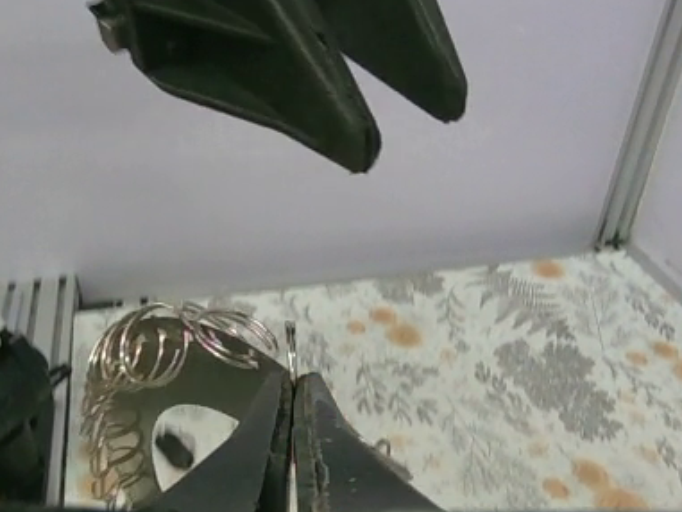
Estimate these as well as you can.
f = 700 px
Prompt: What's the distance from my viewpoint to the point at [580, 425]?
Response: Approx. 67.8 cm

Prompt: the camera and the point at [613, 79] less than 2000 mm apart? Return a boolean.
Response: True

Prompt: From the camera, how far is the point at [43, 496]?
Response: Approx. 57.4 cm

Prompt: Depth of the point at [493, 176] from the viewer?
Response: Approx. 91.6 cm

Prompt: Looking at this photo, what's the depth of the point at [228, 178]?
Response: Approx. 82.5 cm

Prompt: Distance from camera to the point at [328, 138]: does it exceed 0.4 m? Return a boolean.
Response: False

